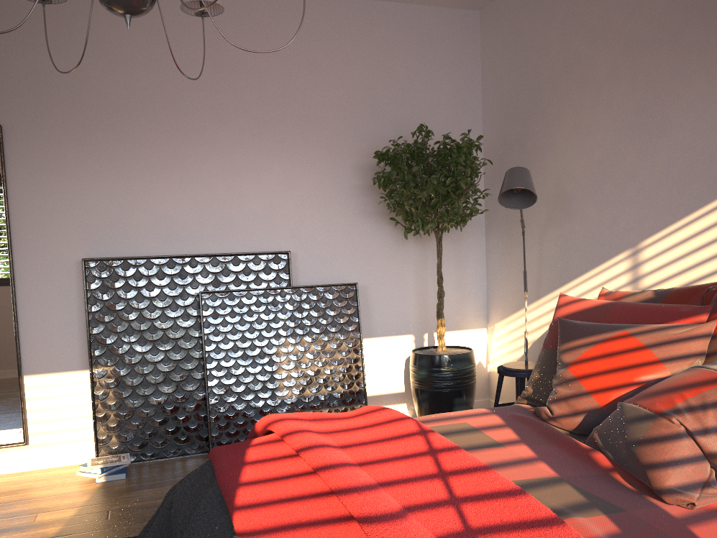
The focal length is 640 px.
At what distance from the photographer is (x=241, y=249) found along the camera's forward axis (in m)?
4.14

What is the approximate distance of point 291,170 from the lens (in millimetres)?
4244

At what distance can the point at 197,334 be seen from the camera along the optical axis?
3.94m

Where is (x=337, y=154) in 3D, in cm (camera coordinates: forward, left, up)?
(435, 14, 77)

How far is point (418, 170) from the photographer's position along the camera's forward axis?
4.08 metres

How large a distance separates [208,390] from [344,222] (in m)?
1.43

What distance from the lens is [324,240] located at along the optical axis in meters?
4.32

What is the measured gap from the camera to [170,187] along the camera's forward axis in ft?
13.1

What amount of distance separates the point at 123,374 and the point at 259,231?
122 cm

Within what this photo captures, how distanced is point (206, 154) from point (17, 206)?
113 centimetres

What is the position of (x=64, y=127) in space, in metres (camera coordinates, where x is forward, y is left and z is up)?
(3.80, 1.73, 0.83)

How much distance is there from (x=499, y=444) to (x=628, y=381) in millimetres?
565

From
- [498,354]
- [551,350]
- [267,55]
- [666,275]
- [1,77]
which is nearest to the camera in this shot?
[551,350]

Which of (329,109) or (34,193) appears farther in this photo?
(329,109)

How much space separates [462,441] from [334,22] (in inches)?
125

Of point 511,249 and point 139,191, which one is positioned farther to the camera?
point 511,249

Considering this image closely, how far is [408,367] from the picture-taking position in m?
4.53

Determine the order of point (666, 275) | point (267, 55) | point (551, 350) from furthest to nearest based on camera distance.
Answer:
point (267, 55), point (666, 275), point (551, 350)

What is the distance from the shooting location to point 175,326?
3.90m

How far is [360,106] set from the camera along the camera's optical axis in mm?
4400

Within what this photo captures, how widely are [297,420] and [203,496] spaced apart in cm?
40

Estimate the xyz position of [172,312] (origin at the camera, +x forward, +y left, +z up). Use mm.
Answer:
(3903, 1138, -268)

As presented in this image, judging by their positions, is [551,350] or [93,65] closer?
[551,350]
